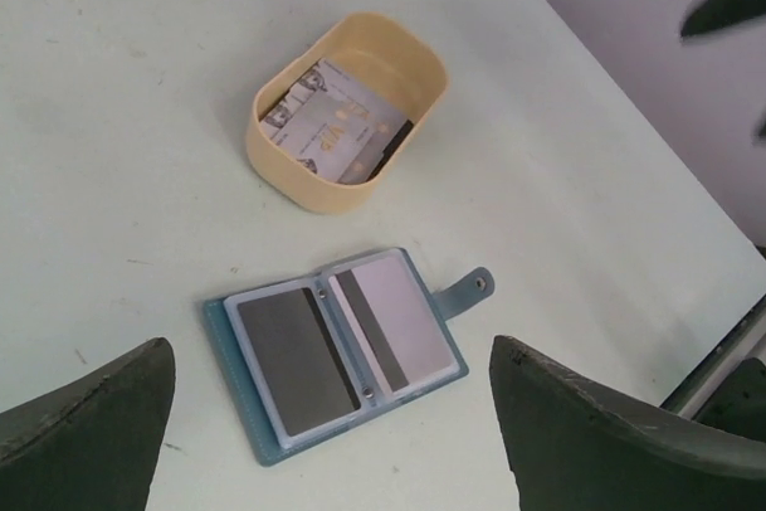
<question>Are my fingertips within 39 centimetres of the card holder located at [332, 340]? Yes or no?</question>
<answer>Yes</answer>
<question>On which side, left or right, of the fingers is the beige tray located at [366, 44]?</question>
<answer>right</answer>
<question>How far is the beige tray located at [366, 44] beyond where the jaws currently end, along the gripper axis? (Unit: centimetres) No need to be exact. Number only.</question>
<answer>37</answer>
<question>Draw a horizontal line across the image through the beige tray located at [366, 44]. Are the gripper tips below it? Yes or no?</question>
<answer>Yes</answer>
